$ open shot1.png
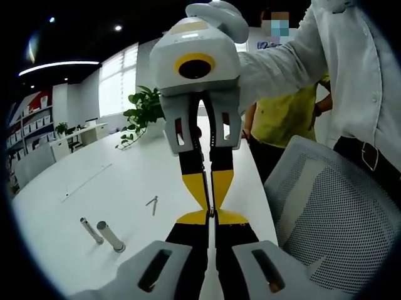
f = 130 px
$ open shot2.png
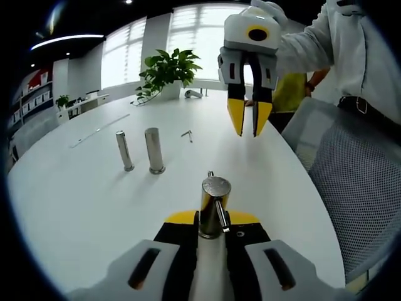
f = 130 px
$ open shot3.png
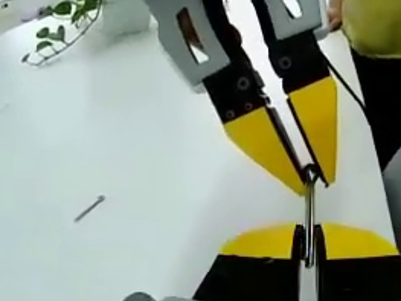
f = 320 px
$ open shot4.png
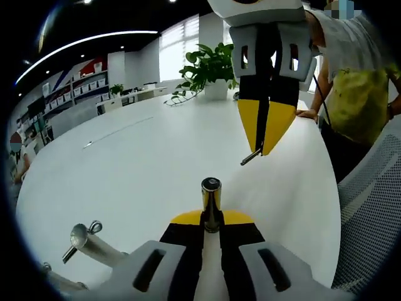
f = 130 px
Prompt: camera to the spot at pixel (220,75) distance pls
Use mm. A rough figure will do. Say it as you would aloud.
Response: six hundred eleven millimetres

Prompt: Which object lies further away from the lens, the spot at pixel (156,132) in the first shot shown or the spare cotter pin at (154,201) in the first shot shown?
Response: the spot at pixel (156,132) in the first shot shown

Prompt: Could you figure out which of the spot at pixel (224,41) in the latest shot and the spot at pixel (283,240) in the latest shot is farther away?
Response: the spot at pixel (224,41) in the latest shot

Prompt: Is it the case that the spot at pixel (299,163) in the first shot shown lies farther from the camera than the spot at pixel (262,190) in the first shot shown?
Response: no

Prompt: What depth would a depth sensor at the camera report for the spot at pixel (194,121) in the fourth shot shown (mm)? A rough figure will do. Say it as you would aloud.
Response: three hundred ninety millimetres

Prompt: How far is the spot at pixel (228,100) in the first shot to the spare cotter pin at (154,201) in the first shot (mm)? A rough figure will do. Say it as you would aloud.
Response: two hundred seventy millimetres

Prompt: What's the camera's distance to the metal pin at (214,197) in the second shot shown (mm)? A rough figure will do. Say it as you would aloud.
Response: eighty-five millimetres

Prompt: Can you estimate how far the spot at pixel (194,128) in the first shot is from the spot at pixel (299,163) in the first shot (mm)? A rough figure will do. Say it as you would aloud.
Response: two hundred forty-four millimetres

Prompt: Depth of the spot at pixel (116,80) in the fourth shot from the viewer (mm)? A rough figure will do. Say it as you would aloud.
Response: three thousand three hundred seventy-three millimetres

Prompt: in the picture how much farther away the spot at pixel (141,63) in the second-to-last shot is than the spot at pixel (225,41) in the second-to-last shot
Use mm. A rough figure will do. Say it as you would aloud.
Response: four hundred sixty-nine millimetres

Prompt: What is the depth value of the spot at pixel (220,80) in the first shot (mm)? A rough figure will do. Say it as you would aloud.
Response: one hundred millimetres

